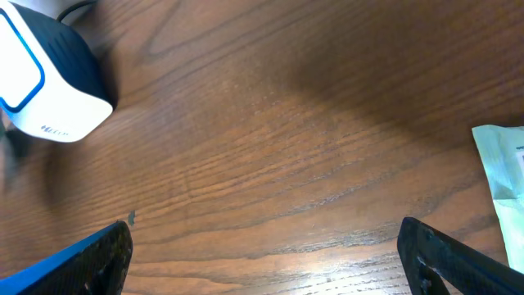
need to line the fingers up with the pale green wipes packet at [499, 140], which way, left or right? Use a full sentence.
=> Relative to the end effector, the pale green wipes packet at [499, 140] falls on the right.
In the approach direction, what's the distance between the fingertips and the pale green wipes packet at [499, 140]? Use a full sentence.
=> Along where the gripper points, the separation between its tips and the pale green wipes packet at [499, 140] is 6.4 centimetres.
